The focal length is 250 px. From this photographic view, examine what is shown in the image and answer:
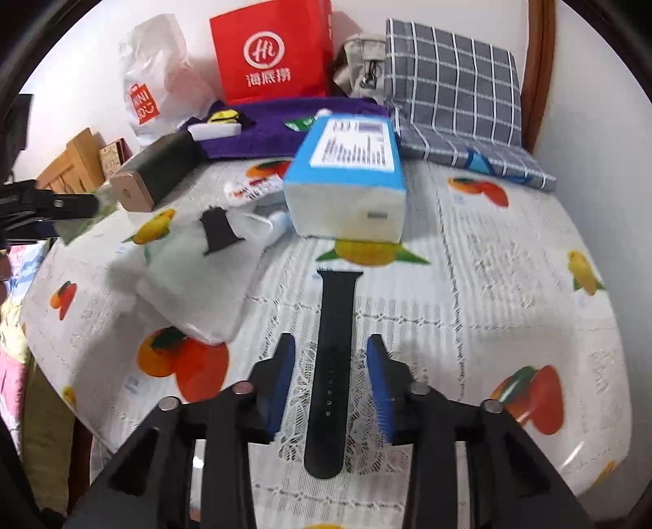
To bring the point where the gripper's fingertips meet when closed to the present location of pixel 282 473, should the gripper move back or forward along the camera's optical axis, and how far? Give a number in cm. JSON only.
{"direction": "back", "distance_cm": 2.5}

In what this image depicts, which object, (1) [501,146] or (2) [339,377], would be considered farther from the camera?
(1) [501,146]

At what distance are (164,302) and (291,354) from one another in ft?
0.407

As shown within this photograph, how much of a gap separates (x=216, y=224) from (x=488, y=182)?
31.6 centimetres

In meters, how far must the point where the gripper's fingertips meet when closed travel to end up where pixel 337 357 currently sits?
0.020

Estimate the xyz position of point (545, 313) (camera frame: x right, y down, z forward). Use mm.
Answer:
(177, 30, 150)

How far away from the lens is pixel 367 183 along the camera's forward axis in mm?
162

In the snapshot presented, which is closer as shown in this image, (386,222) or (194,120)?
(386,222)

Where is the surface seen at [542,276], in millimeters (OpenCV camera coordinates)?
(197, 0, 173)

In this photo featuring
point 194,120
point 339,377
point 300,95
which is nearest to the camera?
point 339,377

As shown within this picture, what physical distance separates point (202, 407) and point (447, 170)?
13.17 inches

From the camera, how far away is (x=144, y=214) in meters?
0.261

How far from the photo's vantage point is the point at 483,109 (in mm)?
308

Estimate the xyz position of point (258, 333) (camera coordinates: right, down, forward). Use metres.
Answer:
(-0.048, 0.037, 0.159)

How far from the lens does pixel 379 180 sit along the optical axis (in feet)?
0.536

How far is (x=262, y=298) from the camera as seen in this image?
0.174 meters

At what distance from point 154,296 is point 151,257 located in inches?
1.75

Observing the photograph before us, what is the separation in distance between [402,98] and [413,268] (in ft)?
1.063

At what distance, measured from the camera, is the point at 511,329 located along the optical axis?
0.481 ft

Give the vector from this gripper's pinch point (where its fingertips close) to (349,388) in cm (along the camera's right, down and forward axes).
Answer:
(1.0, 2.7, 0.5)

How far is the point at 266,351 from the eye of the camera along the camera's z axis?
0.151m

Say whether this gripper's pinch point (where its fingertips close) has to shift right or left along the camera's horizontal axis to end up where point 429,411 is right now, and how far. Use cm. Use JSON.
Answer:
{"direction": "right", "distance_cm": 2.8}

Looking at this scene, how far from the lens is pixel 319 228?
201mm

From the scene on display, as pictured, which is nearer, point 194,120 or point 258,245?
point 258,245

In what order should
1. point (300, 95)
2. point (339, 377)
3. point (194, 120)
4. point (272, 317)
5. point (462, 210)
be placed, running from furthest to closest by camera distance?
point (300, 95) → point (194, 120) → point (462, 210) → point (272, 317) → point (339, 377)

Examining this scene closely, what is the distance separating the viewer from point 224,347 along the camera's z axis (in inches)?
6.02

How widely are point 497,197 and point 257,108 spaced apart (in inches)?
18.36
